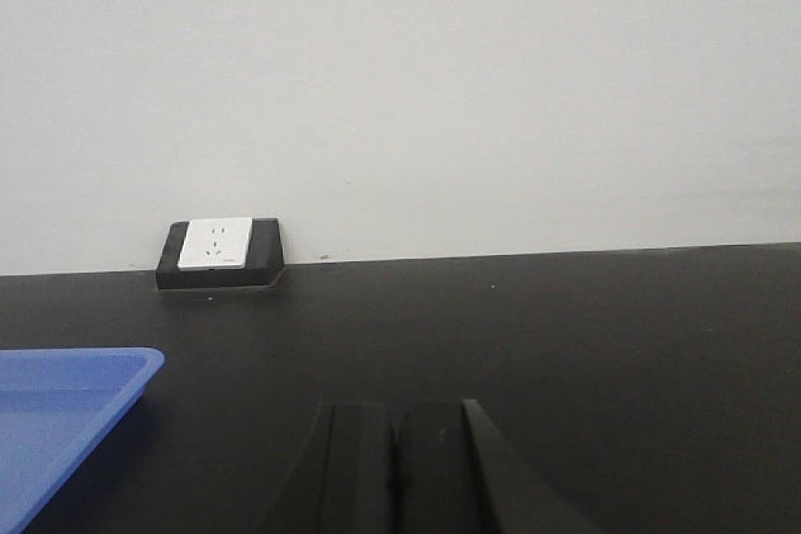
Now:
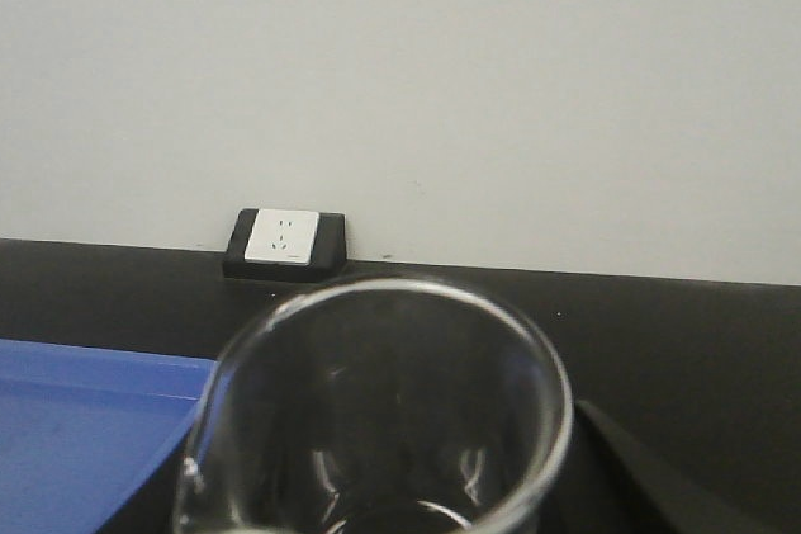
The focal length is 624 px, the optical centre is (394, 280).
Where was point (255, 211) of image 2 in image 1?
[186, 223]
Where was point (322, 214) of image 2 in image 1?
[255, 220]
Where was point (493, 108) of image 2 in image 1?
[411, 102]
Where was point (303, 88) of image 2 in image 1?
[225, 97]
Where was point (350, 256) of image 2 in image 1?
[287, 259]
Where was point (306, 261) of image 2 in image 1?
[241, 264]
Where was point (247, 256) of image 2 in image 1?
[181, 265]
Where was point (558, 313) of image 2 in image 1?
[492, 286]
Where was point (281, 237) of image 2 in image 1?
[215, 244]
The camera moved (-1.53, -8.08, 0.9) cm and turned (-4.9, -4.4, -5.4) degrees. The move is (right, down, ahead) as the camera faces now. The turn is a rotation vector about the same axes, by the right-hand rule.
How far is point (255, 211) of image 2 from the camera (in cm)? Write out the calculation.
Match in image 1: (186, 223)
Lens distortion: small
With the camera's turn undone = (186, 223) rotated by (4.9, 4.4, 5.4) degrees = (244, 154)
Shift in y = 154 - 211 = -57 px
Pixels from centre = 154 - 280 = -126 px
Depth = (focal length * move down - pixels from centre * move ahead) / shift = (624 * (-8.08) - (-126) * 0.9) / (-57) = (-5041.92 - (-113.4)) / (-57) = -4928.52 / (-57) = 86.5 cm
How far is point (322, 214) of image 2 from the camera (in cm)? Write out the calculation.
Match in image 1: (255, 220)
Lens distortion: small
With the camera's turn undone = (255, 220) rotated by (4.9, 4.4, 5.4) degrees = (312, 156)
Shift in y = 156 - 214 = -58 px
Pixels from centre = 156 - 280 = -124 px
Depth = (focal length * move down - pixels from centre * move ahead) / shift = (624 * (-8.08) - (-124) * 0.9) / (-58) = (-5041.92 - (-111.6)) / (-58) = -4930.32 / (-58) = 85.0 cm
